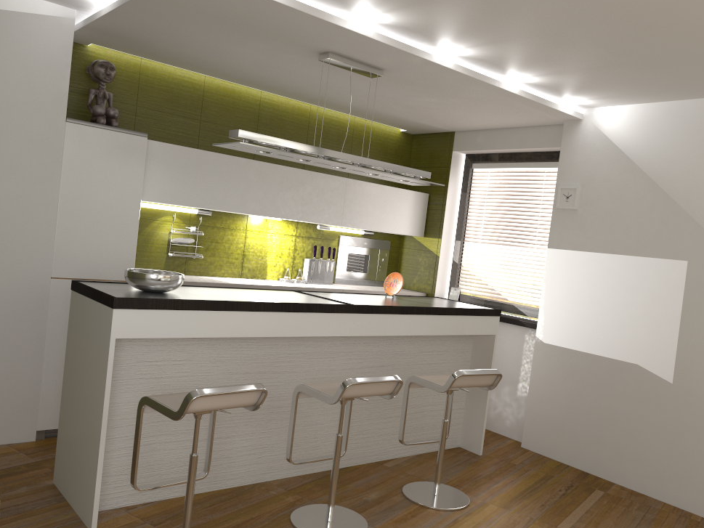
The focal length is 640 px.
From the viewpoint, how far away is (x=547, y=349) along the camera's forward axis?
5159mm

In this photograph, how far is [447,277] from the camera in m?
6.36

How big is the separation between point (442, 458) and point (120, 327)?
2108 mm

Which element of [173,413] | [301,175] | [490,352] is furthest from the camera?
[301,175]

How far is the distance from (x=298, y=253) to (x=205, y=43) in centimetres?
224

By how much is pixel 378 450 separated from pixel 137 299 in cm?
220

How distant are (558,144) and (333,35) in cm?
248

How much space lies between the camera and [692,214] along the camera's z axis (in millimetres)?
4382

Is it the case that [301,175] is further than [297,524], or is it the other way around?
[301,175]

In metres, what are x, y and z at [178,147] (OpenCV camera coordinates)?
(-1.26, -0.85, 4.68)

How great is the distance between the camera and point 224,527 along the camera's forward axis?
327cm

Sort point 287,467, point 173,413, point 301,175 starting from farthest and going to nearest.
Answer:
point 301,175 → point 287,467 → point 173,413

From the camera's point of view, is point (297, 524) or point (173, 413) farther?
point (297, 524)

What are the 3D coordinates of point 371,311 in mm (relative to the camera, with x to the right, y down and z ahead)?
(123, 297, 4049)

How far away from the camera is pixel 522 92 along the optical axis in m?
4.53

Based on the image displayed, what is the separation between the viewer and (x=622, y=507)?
166 inches

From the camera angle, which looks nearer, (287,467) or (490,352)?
(287,467)

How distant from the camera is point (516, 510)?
3.94 metres

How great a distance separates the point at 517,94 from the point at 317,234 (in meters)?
2.27

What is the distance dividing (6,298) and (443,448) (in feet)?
9.34

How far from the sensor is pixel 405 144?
6.57 metres

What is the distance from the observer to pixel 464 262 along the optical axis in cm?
625

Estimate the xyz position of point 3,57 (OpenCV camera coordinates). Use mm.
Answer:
(-2058, -1218, 3798)
